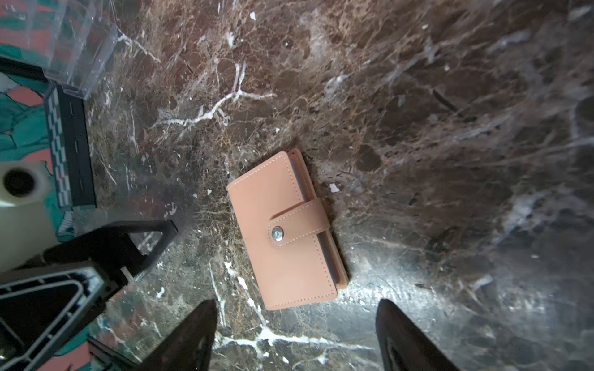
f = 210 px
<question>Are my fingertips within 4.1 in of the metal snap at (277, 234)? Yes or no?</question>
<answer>Yes</answer>
